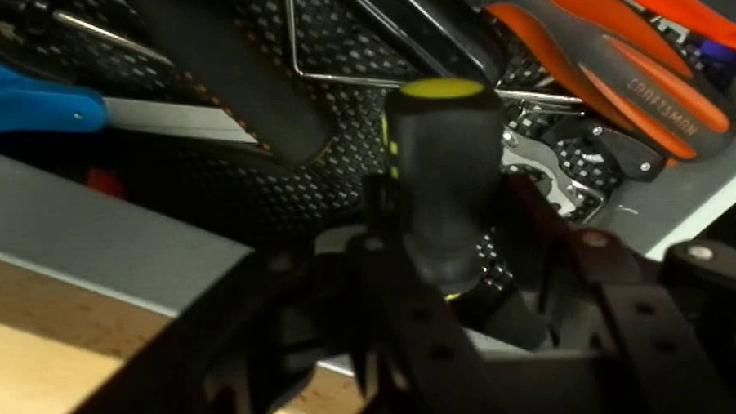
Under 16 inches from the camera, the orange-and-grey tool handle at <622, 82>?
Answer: yes
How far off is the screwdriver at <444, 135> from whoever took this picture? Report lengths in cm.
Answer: 16 centimeters from the camera.
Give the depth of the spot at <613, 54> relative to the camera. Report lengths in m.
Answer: The depth is 0.22 meters.
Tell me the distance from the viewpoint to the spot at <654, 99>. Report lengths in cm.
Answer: 23 centimeters or so.
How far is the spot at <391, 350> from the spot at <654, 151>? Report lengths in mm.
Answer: Looks like 209 millimeters.
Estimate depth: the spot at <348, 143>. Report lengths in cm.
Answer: 29 centimeters.
